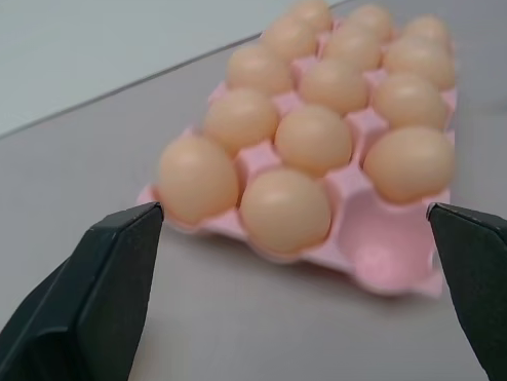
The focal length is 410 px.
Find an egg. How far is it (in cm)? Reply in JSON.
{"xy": [285, 214], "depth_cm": 16.6}
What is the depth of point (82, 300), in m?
0.061
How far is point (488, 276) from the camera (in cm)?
7.8
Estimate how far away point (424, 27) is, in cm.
28.0
